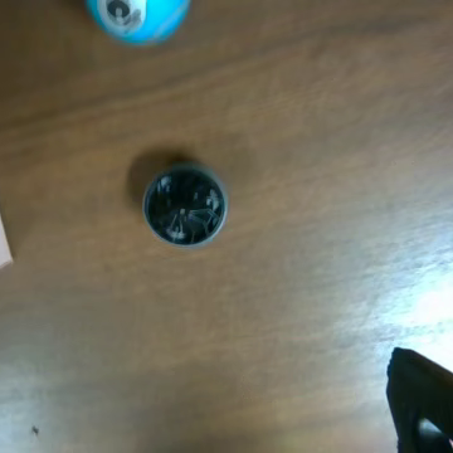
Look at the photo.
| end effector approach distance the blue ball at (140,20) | 6 inches |
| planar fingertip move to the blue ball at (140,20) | Left: 1 inch; up: 3 inches |
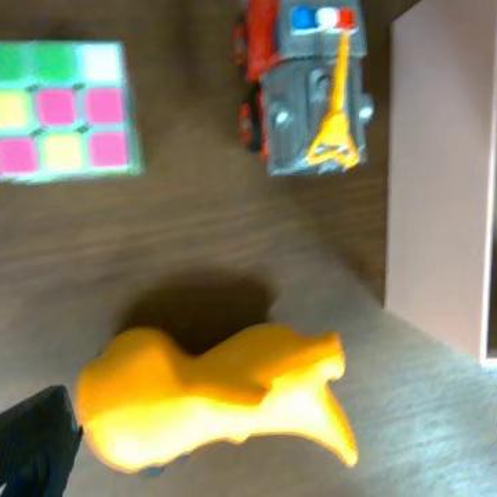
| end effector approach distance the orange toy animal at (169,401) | 4 inches |
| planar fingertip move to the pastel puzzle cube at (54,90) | Left: 4 inches; up: 2 inches |
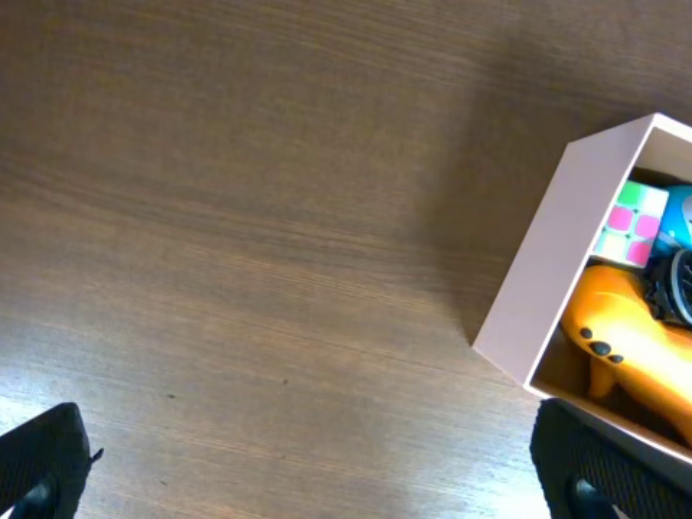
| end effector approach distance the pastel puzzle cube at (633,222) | 9 inches |
